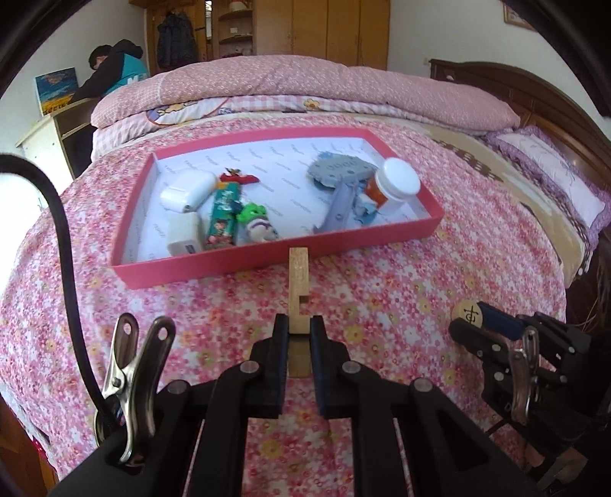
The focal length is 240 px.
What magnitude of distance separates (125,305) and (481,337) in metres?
0.27

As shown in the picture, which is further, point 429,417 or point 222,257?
point 222,257

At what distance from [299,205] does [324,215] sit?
0.081 ft

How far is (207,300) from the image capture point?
0.15 m

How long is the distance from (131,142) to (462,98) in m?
1.29

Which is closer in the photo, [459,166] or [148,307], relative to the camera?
[148,307]

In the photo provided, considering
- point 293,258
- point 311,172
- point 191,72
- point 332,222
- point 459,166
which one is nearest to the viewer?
point 293,258

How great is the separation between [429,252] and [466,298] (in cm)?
5.6

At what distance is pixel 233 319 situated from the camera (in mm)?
148

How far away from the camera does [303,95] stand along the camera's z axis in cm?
60.3

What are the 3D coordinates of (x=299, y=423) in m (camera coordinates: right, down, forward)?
(0.003, 0.094, 0.112)

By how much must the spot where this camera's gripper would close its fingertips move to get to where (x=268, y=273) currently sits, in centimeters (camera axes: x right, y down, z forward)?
(-1.9, -2.6, 3.9)

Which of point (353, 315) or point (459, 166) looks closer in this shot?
point (353, 315)

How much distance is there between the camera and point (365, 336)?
0.15 meters

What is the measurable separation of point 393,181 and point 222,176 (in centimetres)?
16.0

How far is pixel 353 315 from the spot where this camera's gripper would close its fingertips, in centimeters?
4.7

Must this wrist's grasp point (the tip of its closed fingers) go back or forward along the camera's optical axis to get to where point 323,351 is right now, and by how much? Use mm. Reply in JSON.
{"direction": "back", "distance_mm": 40}

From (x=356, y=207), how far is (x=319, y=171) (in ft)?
0.17

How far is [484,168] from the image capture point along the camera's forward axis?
1.422 feet

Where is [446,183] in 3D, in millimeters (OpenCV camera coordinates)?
(227, -116, 284)

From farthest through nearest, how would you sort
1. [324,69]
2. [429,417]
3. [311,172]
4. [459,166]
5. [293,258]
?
[324,69] > [459,166] > [311,172] > [293,258] > [429,417]

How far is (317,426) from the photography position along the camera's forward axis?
0.364ft

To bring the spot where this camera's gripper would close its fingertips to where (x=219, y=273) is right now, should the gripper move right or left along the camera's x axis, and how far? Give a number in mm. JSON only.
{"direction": "left", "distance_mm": 55}

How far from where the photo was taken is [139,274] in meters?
0.14

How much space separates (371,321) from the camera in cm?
15.3

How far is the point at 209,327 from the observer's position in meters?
0.14

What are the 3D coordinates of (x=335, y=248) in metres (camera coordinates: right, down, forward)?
(0.030, -0.010, 0.173)
